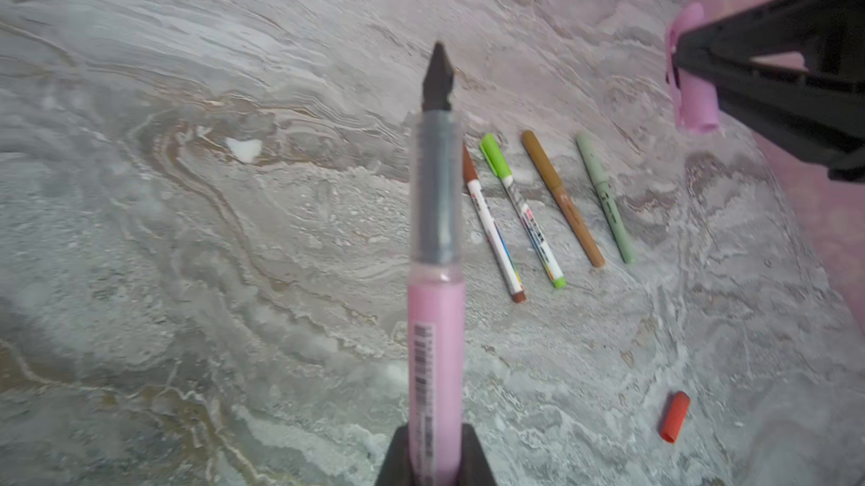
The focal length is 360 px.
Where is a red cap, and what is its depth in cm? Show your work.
Pixel: (675, 416)
Edge pixels: (665, 440), (684, 393)
Size in pixels = sqrt((684 - 665)**2 + (440 - 393)**2) = 51 px
True size ~ 4.2 cm
Depth = focal length * true size / size in pixels = 360 * 4.2 / 51 = 29.6 cm
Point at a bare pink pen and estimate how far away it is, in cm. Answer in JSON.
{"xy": [435, 334], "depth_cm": 6.7}
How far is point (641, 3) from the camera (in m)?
0.580
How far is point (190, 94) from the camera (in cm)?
23.8
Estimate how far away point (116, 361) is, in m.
0.178
